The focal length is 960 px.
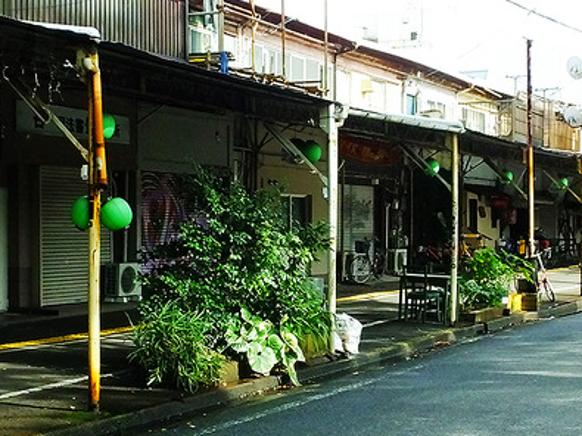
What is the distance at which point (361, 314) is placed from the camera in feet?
59.4

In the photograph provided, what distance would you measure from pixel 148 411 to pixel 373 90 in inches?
742

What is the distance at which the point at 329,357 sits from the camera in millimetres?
12652

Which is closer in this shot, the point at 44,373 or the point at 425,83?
the point at 44,373

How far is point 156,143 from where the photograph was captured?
63.3 feet

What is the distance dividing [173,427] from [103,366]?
10.4ft

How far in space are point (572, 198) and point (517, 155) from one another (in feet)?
66.0

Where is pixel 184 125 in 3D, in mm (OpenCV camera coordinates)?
(-2179, -1895, 19928)

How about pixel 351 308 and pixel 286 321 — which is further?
pixel 351 308

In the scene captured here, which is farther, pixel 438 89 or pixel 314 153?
pixel 438 89

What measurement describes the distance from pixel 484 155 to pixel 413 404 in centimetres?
1128

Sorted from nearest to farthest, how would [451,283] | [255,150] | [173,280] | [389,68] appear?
[173,280] < [451,283] < [255,150] < [389,68]

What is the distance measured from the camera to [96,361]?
905cm

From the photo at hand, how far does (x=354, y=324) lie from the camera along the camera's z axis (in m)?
13.1

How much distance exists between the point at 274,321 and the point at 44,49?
4372 millimetres

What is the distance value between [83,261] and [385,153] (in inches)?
423

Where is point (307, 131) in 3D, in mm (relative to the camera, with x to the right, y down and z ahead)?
(376, -1984, 22170)

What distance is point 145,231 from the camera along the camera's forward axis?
19540 mm

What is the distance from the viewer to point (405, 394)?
1035cm

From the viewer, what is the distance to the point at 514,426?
839 cm

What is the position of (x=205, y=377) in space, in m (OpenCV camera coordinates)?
(-0.90, 1.69, 10.22)

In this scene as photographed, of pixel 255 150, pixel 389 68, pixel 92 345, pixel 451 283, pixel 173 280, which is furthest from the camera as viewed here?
pixel 389 68

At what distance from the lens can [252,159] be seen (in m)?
22.1
